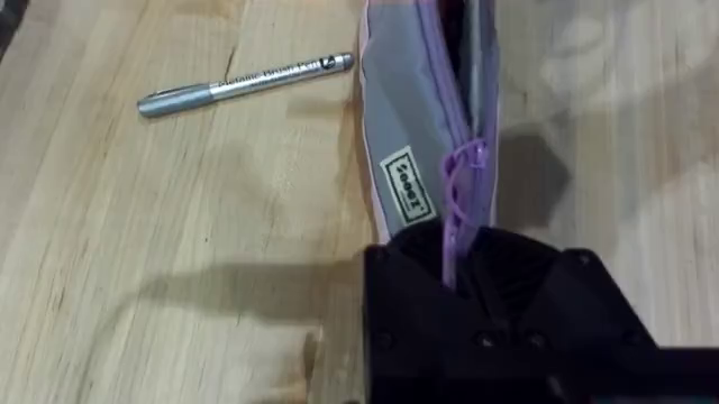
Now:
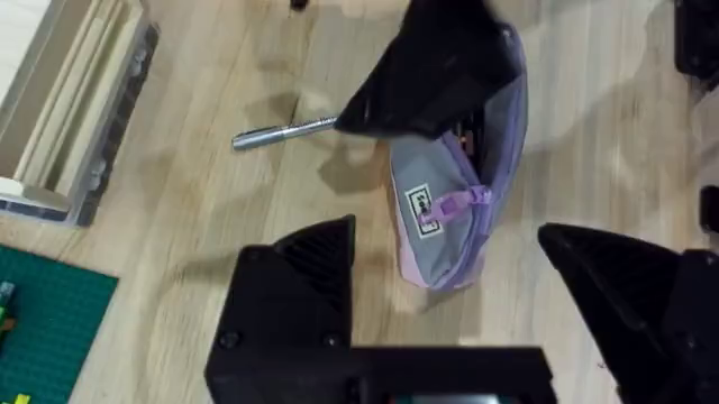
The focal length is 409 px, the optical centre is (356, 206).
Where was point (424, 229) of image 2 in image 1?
[409, 214]
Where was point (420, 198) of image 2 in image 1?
[402, 168]
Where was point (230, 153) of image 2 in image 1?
[138, 121]
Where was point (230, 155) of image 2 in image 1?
[138, 124]
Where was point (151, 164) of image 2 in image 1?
[21, 138]
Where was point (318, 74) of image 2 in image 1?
[262, 17]
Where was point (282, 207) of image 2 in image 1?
[211, 193]
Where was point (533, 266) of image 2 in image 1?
hidden
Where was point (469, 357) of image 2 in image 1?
on the gripper
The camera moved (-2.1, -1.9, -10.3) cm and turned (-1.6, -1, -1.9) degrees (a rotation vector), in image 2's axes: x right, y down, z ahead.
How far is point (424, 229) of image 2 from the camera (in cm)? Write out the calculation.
Match in image 1: (409, 214)
Lens distortion: small
Without the rotation = (409, 214) rotated by (1.6, 1, 1.9) degrees = (416, 204)
Shift in y = 204 - 229 = -25 px
Pixels from centre = 204 - 206 = -2 px
Depth = (focal length × move down - pixels from centre × move ahead) / shift = (409 × (-1.9) - (-2) × (-10.3)) / (-25) = (-777.1 - 20.6) / (-25) = -797.7 / (-25) = 31.9 cm
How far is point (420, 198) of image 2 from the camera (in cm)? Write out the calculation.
Match in image 1: (402, 168)
Lens distortion: small
Without the rotation = (402, 168) rotated by (1.6, 1, 1.9) degrees = (411, 158)
Shift in y = 158 - 198 = -40 px
Pixels from centre = 158 - 206 = -48 px
Depth = (focal length × move down - pixels from centre × move ahead) / shift = (409 × (-1.9) - (-48) × (-10.3)) / (-40) = (-777.1 - 494.4) / (-40) = -1271.5 / (-40) = 31.8 cm
